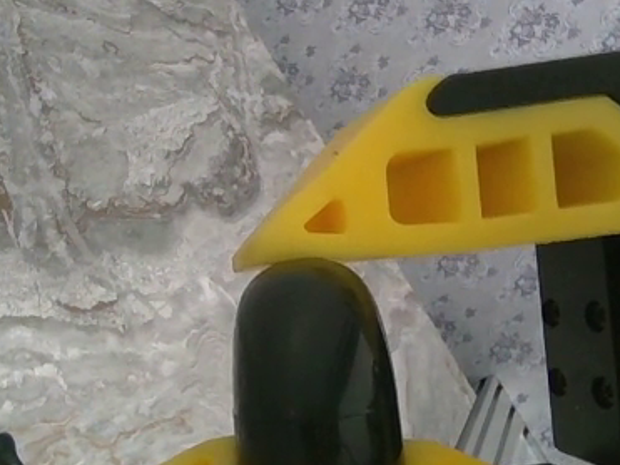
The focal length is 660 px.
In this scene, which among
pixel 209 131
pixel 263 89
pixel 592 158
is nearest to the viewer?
pixel 592 158

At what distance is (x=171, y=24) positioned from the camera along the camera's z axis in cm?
56.0

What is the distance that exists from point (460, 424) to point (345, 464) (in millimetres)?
624

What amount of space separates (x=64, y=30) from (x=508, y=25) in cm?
41.0

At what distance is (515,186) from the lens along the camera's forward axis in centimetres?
10.3

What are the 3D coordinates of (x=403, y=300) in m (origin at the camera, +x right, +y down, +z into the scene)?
(0.095, 0.069, 0.671)

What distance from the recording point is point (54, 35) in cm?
44.1

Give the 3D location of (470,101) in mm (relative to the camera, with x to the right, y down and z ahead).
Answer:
(24, -20, 98)

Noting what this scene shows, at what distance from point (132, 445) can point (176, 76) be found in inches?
12.02

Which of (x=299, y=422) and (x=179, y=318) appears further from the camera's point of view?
(x=179, y=318)

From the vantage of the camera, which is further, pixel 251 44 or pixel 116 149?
pixel 251 44

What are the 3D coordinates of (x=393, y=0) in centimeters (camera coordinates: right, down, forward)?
(8.6, -23.7, 67.3)

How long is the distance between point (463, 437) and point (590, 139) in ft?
1.93

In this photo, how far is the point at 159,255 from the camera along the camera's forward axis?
42.7 centimetres

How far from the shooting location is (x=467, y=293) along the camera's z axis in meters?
0.72

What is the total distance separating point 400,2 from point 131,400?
490 mm

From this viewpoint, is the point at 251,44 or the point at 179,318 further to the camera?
the point at 251,44

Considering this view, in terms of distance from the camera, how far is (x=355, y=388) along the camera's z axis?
0.07m

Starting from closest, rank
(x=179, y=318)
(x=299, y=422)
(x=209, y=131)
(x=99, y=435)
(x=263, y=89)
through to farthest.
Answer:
(x=299, y=422) < (x=99, y=435) < (x=179, y=318) < (x=209, y=131) < (x=263, y=89)

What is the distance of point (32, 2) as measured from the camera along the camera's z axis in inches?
17.21

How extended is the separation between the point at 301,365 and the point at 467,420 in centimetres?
64.0

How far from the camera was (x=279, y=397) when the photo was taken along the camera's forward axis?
0.231 feet

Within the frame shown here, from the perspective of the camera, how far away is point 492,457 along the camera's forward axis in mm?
646
